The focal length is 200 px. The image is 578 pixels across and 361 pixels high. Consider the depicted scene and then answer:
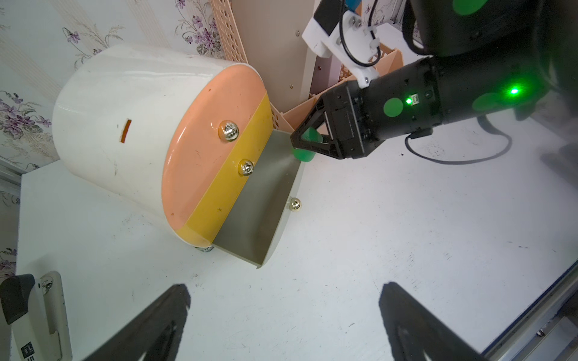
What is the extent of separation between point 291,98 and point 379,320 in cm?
39.1

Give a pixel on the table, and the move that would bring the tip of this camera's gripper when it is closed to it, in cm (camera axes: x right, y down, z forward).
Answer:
[375,234], offset (16.7, 4.7, 28.1)

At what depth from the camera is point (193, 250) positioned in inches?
14.83

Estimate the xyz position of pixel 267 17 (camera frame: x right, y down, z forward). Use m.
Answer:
(-0.032, -0.269, 0.363)

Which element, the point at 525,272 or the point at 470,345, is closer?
the point at 470,345

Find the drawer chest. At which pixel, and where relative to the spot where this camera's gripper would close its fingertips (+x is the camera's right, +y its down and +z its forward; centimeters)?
(125,125), offset (-15.6, -9.9, 10.2)

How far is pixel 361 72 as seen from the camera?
18.7 cm

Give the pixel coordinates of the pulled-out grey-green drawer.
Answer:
(259, 200)

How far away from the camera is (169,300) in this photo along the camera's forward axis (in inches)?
3.23

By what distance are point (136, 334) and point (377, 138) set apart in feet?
0.691

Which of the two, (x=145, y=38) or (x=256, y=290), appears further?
(x=145, y=38)

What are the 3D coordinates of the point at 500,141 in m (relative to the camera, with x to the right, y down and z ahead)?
(0.486, -0.077, 0.457)

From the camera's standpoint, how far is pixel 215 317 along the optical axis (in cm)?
32.8

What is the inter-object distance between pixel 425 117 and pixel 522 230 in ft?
1.328

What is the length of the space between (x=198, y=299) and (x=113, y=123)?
280 mm

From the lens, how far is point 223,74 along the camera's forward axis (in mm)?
212

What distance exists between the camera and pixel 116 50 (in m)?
0.238

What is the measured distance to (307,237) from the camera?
37.9 centimetres

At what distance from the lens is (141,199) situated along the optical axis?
20.3 cm

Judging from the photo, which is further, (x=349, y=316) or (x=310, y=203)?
(x=310, y=203)
